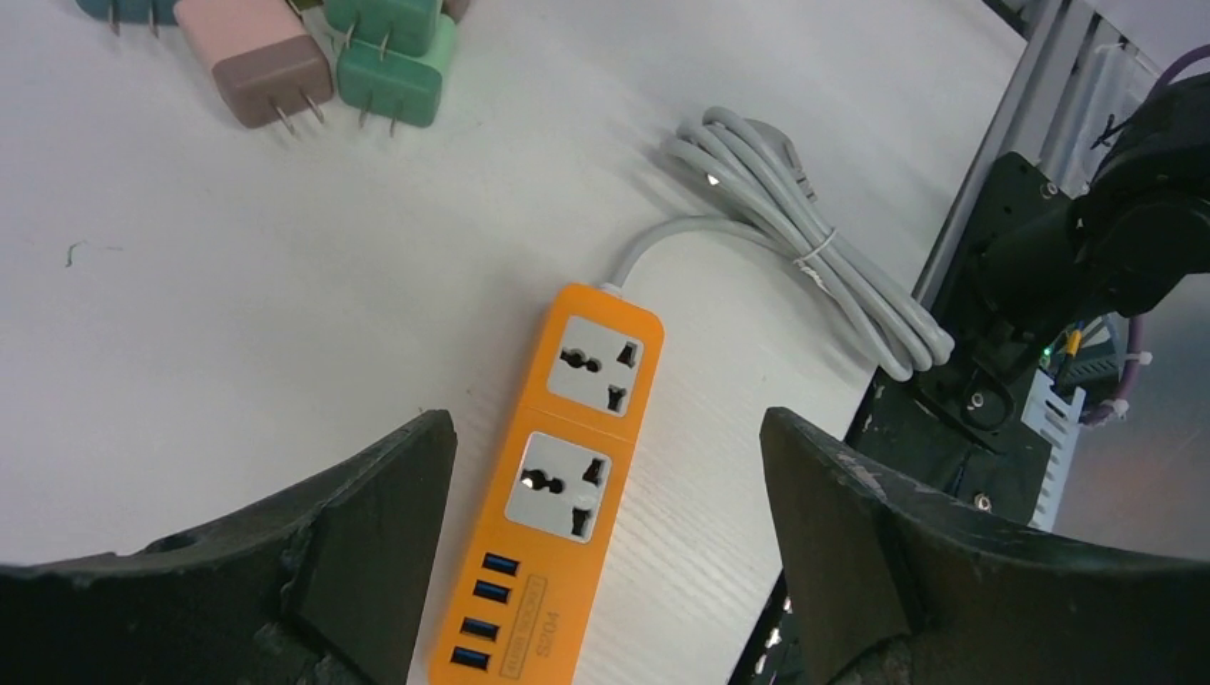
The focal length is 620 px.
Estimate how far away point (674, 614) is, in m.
0.259
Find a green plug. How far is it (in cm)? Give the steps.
Location: (388, 84)
Edges: (341, 96), (447, 67)
Span in pixels = √((447 − 341)² + (96 − 67)²) = 110 px
Physical span ≈ 4.8 cm
Depth = focal length × physical span ÷ span in pixels = 620 × 4.8 ÷ 110 = 27.1 cm
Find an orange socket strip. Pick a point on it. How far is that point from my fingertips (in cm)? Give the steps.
Where the fingertips would meet: at (606, 422), depth ≈ 14.9 cm
Orange socket strip: at (510, 638), depth ≈ 20.9 cm
Forward = object depth − fingertip depth = 20.9 − 14.9 = 6.0 cm
Right of the fingertips ≈ -3.4 cm
Down from the fingertips ≈ 8.1 cm
Straight-line distance = √(forward² + right² + down²) = √(6.0² + (-3.4)² + 8.1²) = 10.6 cm
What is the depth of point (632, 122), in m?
0.321
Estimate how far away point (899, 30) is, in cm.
41.1
